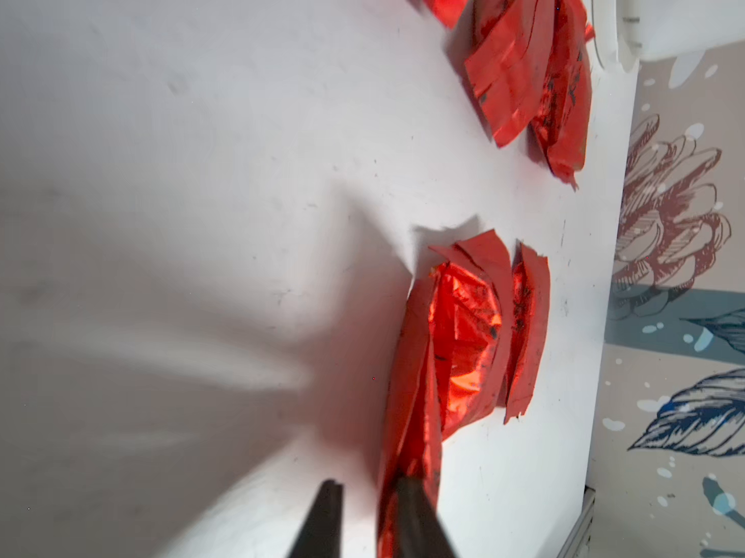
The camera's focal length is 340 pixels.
In the wrist view, how should the gripper be shifted to sit in line with the red foil sachet @ x=459, y=372? [cm]
Answer:
3.4 centimeters to the right; 0.1 centimeters up
Tell me whether the jaws would still fall short of the red foil sachet @ x=459, y=372 once pushed 2 centimeters along their axis. True or false?
Answer:
True
